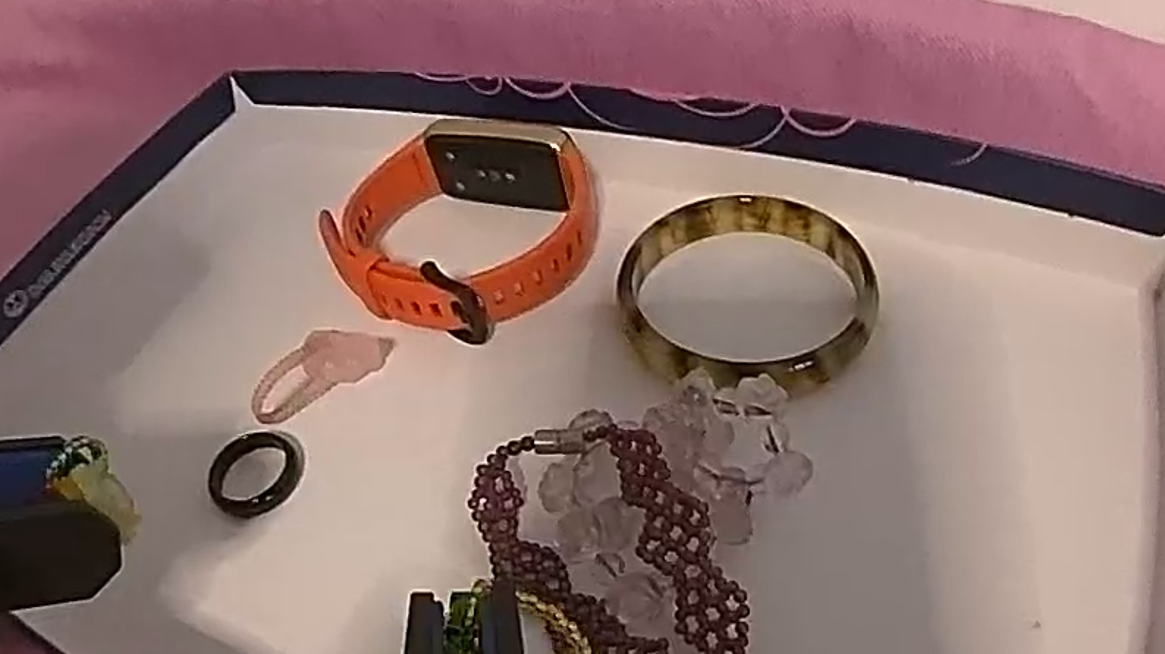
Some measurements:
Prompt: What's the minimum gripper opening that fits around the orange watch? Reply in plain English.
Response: I'd put it at 0.067 metres.

